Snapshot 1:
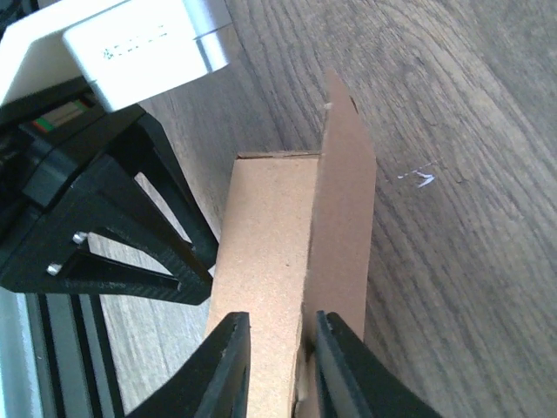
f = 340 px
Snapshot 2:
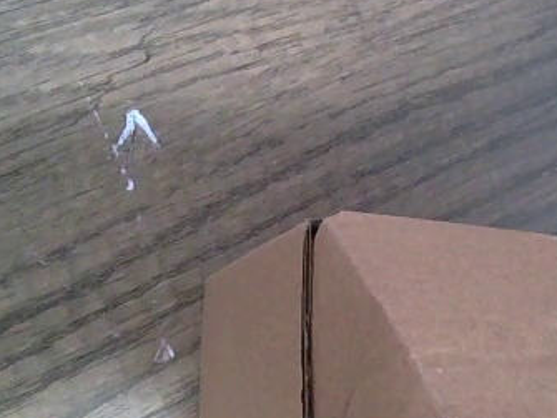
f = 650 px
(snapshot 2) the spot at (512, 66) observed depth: 23.3 centimeters
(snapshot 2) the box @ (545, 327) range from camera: 8.9 centimeters
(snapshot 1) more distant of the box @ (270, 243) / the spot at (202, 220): The spot at (202, 220)
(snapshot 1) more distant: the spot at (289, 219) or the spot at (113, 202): The spot at (289, 219)
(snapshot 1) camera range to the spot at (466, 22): 25.2 centimeters
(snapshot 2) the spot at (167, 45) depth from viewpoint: 19.6 centimeters
